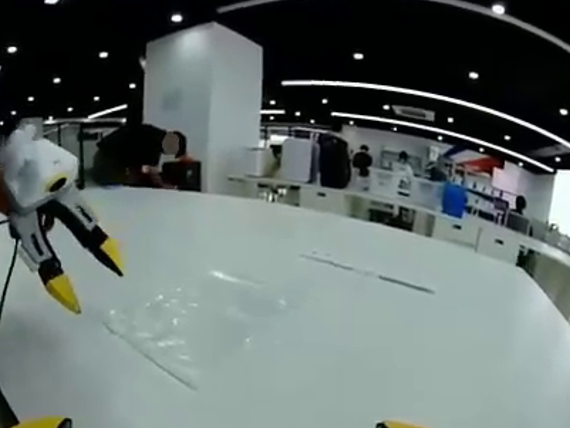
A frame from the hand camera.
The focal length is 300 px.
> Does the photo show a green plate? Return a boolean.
False
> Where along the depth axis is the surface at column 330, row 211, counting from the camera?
2.458 m
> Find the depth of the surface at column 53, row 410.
0.150 m
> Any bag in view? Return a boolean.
True
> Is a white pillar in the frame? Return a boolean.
True
